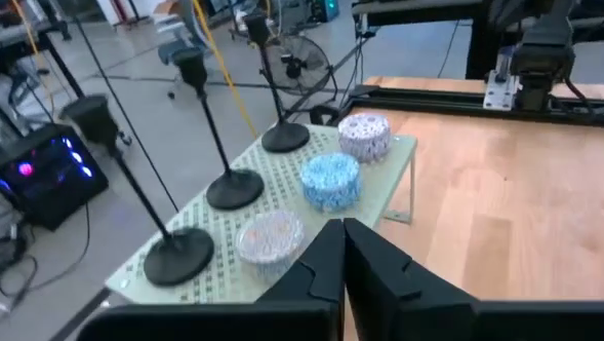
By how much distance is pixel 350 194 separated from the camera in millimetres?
329

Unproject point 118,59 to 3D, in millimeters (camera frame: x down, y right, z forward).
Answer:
(-1582, -2610, 4742)

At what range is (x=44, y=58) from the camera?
2.392m

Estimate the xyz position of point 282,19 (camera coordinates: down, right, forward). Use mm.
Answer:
(-2038, -261, 4475)

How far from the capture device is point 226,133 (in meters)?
2.606

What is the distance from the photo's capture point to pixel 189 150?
248.7cm

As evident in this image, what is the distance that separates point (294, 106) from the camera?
8.987 feet

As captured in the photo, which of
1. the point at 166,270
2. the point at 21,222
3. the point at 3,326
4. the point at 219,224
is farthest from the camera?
the point at 21,222

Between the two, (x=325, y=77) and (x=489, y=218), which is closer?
(x=489, y=218)

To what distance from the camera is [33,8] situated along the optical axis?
219.2 centimetres

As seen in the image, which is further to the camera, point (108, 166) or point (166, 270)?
point (108, 166)

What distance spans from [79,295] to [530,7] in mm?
1966

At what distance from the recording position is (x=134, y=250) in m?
1.767

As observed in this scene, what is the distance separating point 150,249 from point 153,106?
3.319 m

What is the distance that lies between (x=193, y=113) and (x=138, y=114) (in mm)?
615

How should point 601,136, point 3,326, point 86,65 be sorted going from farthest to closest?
1. point 86,65
2. point 3,326
3. point 601,136

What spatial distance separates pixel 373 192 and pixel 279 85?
2.446m

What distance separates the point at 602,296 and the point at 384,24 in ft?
2.921

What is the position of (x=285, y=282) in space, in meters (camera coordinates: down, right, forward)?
(0.022, -0.003, 0.065)

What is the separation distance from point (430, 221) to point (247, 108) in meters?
2.576

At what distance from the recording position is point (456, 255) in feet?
1.417

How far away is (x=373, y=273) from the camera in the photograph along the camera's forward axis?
0.070 m

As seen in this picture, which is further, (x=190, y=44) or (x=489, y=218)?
(x=190, y=44)
